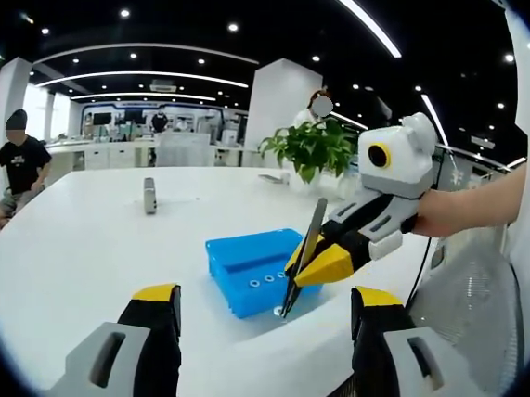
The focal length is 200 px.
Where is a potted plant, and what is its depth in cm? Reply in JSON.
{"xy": [313, 148], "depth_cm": 69.6}
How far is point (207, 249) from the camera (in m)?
0.261
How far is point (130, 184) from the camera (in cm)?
63.3
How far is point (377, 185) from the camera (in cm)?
18.0
